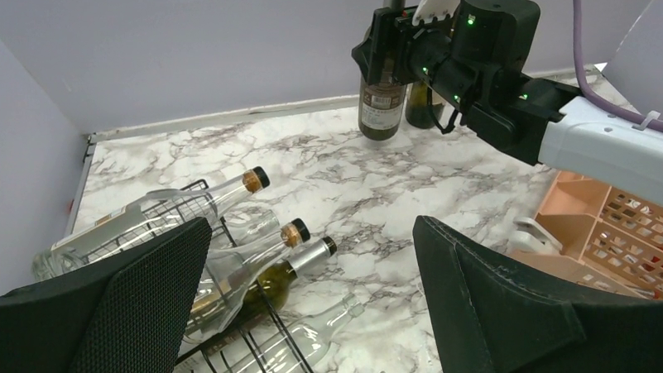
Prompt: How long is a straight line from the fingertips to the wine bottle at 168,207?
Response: The gap is 33.8 centimeters.

